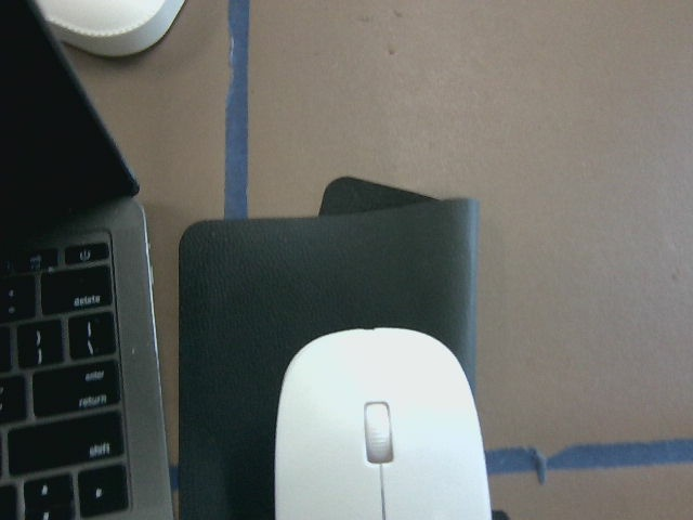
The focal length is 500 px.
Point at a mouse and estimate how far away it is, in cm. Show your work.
Position in the image: (379, 441)
Endpoints: (276, 423), (479, 423)
Apparent size = 479 - 276 = 203 px
Real size ≈ 5.7 cm
Distance from the camera = focal length * real size / apparent size = 500 * 5.7 / 203 = 14.0 cm
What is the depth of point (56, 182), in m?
0.196
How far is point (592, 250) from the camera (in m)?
0.235
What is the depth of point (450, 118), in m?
0.243
